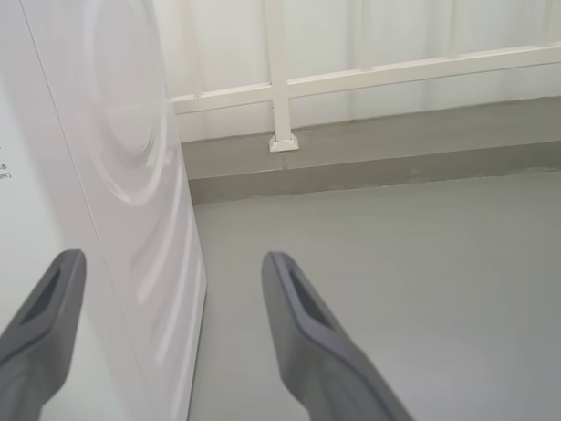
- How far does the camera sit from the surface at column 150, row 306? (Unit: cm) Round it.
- around 48 centimeters
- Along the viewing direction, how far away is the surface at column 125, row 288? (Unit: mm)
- around 403 millimeters
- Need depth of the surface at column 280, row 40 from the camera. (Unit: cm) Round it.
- around 113 centimeters
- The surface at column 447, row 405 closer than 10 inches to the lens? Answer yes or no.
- no
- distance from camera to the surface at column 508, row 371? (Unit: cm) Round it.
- around 69 centimeters
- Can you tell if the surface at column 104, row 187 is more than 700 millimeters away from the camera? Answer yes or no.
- no
